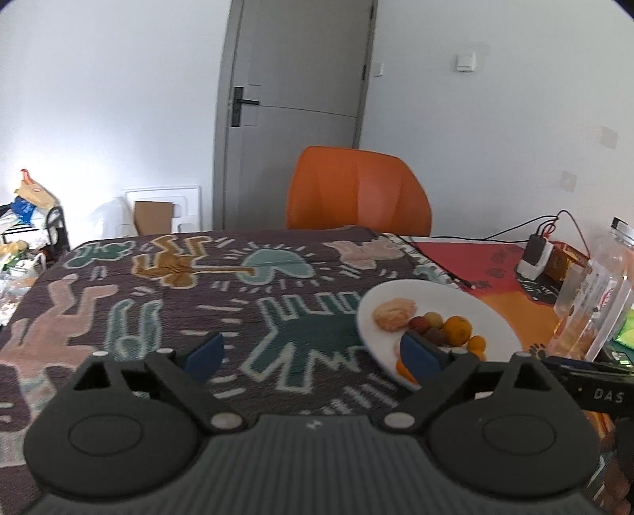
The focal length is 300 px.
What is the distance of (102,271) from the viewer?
0.37 m

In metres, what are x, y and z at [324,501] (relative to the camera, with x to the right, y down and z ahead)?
(0.002, 0.040, 0.038)

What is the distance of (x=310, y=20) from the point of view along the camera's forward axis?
1284 mm

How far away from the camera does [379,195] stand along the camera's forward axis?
89.1 centimetres

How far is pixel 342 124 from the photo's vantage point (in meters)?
1.68

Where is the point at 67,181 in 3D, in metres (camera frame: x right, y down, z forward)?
(-1.468, -0.496, 1.239)

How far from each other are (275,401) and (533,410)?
0.22 m

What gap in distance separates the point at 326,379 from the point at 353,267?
9.30 inches

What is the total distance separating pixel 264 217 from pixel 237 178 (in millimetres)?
298

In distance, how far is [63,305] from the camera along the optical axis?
0.935 feet

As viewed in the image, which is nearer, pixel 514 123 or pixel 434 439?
pixel 434 439

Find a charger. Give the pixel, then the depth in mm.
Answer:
(536,258), 545 mm

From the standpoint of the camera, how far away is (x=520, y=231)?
0.80 meters

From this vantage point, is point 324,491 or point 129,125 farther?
point 129,125

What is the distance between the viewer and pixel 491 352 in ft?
0.97

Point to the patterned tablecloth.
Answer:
[197,300]

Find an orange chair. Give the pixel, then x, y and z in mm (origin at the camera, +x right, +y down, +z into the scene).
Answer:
(356, 190), at (131, -229, 879)

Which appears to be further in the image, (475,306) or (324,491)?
(475,306)

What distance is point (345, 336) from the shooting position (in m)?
0.33

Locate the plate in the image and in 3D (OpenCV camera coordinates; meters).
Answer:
(475, 305), at (0.218, 0.054, 0.354)

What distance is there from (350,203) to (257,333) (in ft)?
2.10
